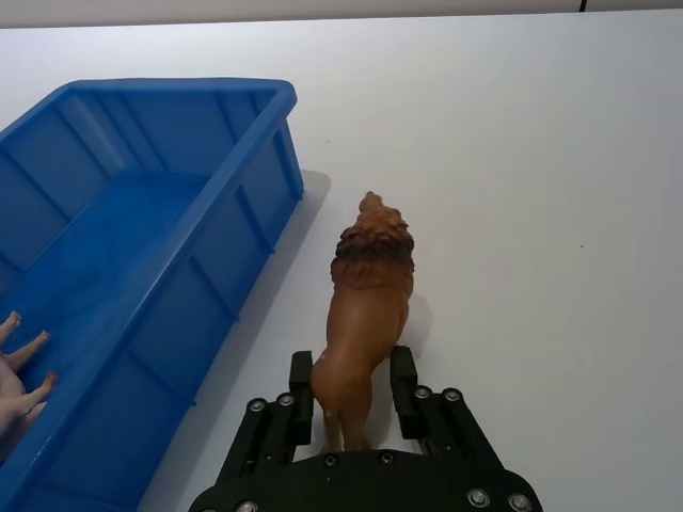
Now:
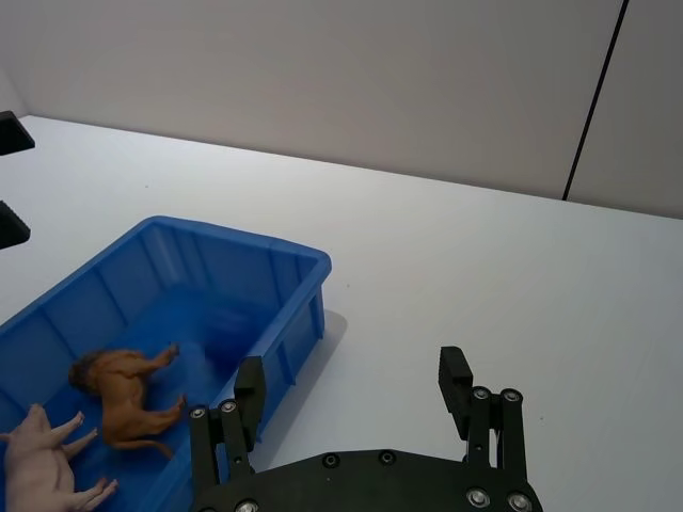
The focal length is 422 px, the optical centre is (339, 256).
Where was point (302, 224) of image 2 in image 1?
hidden
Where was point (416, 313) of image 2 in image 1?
[413, 155]
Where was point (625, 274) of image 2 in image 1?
[669, 73]
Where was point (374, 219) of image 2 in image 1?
[350, 68]
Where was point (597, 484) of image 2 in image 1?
[660, 303]
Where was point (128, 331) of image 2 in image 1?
[72, 228]
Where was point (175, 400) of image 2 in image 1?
hidden
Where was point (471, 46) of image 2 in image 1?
out of view
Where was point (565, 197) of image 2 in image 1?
[582, 8]
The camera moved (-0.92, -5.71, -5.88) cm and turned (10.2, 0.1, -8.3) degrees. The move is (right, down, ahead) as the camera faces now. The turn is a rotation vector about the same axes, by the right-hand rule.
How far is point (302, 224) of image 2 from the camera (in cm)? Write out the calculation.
Match in image 1: hidden, so can't triangulate
Estimated depth ≈ 46.8 cm
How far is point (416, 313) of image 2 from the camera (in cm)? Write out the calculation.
Match in image 1: (413, 155)
Lens distortion: small
Corrected for the turn = (413, 155) rotated by (-10.2, -0.1, 8.3) degrees = (419, 243)
Shift in y = 243 - 313 = -70 px
Pixels from centre = 243 - 256 = -13 px
Depth = (focal length × move down - pixels from centre × move ahead) / shift = (422 × (-5.71) - (-13) × (-5.88)) / (-70) = (-2409.62 - 76.44) / (-70) = -2486.06 / (-70) = 35.5 cm
